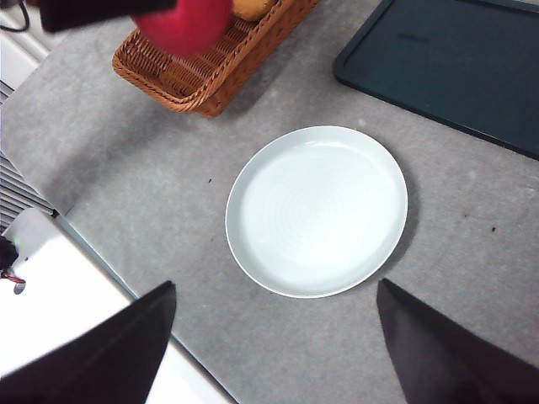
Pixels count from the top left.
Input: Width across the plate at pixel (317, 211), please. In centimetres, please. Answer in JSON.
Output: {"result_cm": 18.5}
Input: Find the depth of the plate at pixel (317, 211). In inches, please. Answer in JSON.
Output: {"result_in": 15.3}
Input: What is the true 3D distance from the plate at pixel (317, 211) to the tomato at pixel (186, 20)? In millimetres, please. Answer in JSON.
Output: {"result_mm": 214}
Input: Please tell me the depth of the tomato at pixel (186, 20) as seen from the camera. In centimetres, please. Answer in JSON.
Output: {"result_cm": 25.4}
